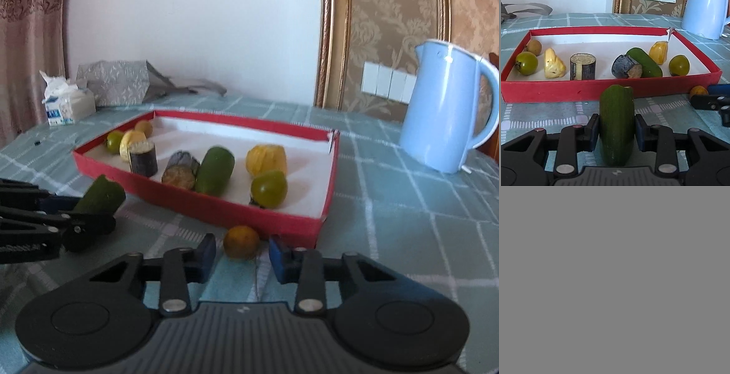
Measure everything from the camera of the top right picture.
Find the distance between the blue kettle located at (709, 3) and the camera. (Unit: m) Answer in a sentence.
Answer: The camera is 0.442 meters from the blue kettle located at (709, 3).
Please determine how far apart the blue kettle located at (709, 3) and the red tray located at (581, 89) are. (Unit: m) Tell me briefly.
Answer: Just about 0.504 meters.
how far away is the point at (726, 22) from the point at (556, 83)
(Unit: m) Tell me briefly.
Answer: 0.583 meters or so.
Give the range difference of the point at (726, 22) relative to the red tray located at (581, 89). (Unit: m) Tell me briefly.
Answer: 0.283 meters more distance.
depth of the point at (556, 83)
(Unit: m) Tell me briefly.
Answer: Close to 0.181 meters.
How far away from the viewer does the point at (586, 77) sit, in m? Answer in a sentence.
Answer: Its depth is about 0.218 meters.
Tell me the distance between the point at (655, 22) and the point at (703, 108). (Unit: m) Tell me briefly.
Answer: Approximately 0.446 meters.
Roughly how far is the point at (586, 77) from the point at (724, 72) in the actual scene, in m? Tell me briefly.
Answer: Just about 0.285 meters.
